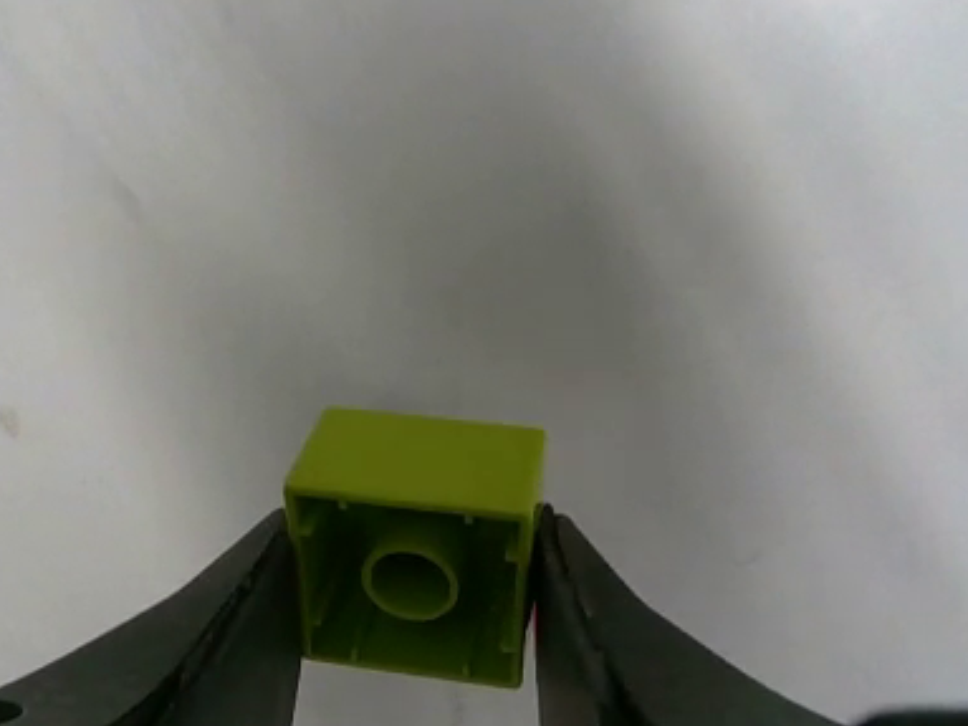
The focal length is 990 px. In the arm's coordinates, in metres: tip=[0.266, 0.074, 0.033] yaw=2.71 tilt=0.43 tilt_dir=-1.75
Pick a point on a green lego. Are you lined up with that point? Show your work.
Green lego: at (408, 509)
Where the gripper would land: (421, 535)
Gap right in the image ~ 0.000 m
Gap up in the image ~ 0.011 m
Image right, in the arm's axes = (cos(yaw), sin(yaw)) = (cos(2.71), sin(2.71)) = (-0.908, 0.418)
Image up, in the arm's axes = (-sin(yaw), cos(yaw)) = (-0.418, -0.908)
Move = gap right * image right + gap up * image up = 0.000 * (-0.908, 0.418) + 0.011 * (-0.418, -0.908) = (-0.005, -0.010) m
New position = tip + move = (0.266, 0.074) + (-0.005, -0.010) = (0.261, 0.064) m
Distance to move = sqrt((-0.005)**2 + (-0.010)**2) = 0.011 m
Lined up (within 0.02 m)? 0.011 < 0.02, so yes
